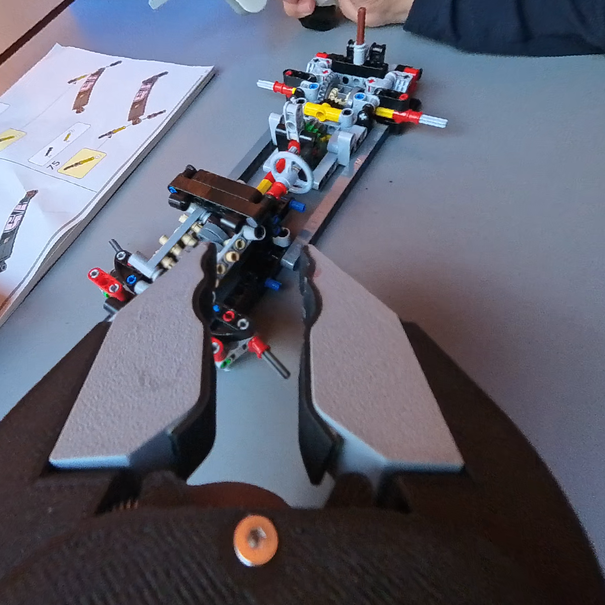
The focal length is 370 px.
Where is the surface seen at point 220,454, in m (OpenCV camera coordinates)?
(-0.037, 0.065, 0.162)

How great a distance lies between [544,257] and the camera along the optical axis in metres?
0.195

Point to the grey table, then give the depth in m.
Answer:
[534, 223], 0.205 m

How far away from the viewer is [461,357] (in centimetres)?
17.5

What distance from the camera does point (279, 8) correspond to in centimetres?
33.9

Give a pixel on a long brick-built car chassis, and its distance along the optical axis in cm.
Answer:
[214, 192], 16.7 cm

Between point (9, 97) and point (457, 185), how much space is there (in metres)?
0.394

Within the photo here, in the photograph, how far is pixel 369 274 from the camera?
198 mm

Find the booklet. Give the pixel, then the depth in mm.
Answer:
[33, 151], 262 mm

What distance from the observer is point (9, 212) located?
23.2 cm

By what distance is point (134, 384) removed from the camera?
0.074m

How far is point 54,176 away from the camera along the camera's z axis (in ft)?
0.808

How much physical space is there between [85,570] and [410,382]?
0.064 m

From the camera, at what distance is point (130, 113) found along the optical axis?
27.8 cm

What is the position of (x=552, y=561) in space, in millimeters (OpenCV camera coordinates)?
(34, 35, 58)

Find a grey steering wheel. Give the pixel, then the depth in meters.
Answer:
[291,170], 0.169 meters
